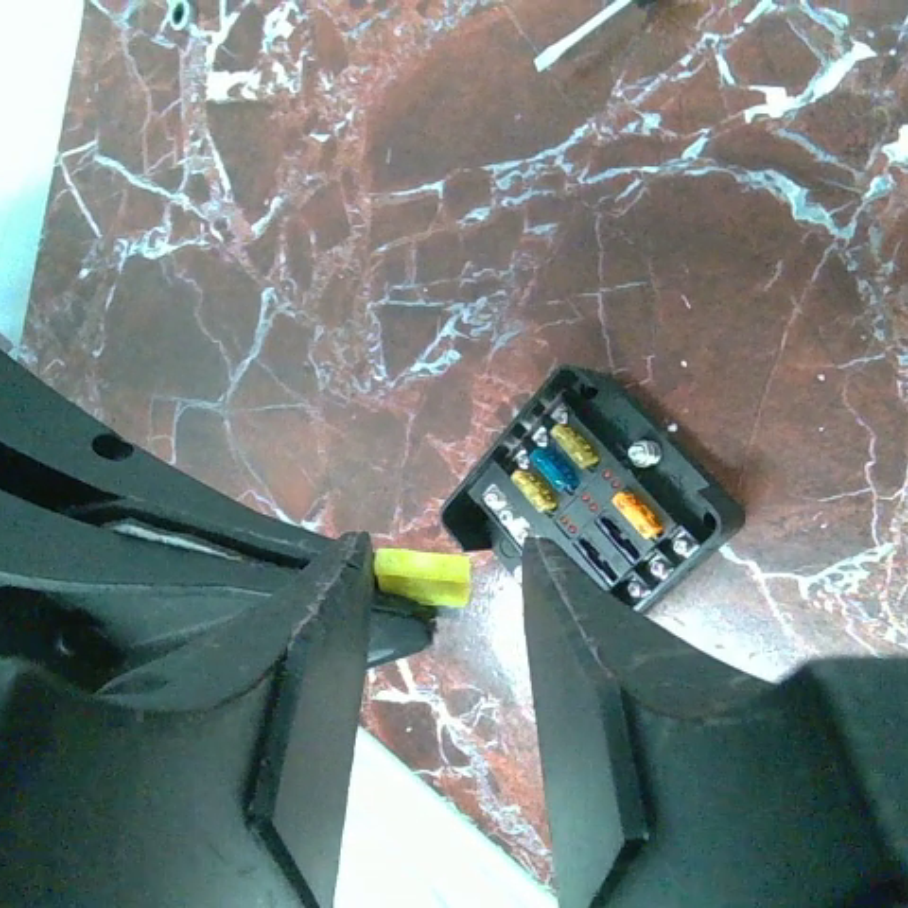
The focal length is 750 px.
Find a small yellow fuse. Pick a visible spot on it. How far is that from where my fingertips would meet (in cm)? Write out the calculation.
Where the fingertips would meet: pixel (423, 550), depth ≈ 14.9 cm
Small yellow fuse: pixel (532, 487), depth ≈ 28.5 cm
Ahead = object depth - fingertip depth = 28.5 - 14.9 = 13.6 cm
Right of the fingertips ≈ 3.7 cm
Down from the fingertips ≈ -0.8 cm
Distance = sqrt(ahead^2 + right^2 + down^2) = sqrt(13.6^2 + 3.7^2 + (-0.8)^2) = 14.1 cm
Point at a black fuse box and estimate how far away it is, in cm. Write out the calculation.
Location: (583, 473)
Edge pixels: (504, 431), (670, 586)
Apparent size = sqrt((670 - 504)^2 + (586 - 431)^2) = 227 px
Real size ≈ 8.5 cm
Distance = focal length * real size / apparent size = 750 * 8.5 / 227 = 28.1 cm
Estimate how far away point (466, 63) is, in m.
0.341
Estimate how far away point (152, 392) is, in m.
0.496
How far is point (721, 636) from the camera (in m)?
0.274
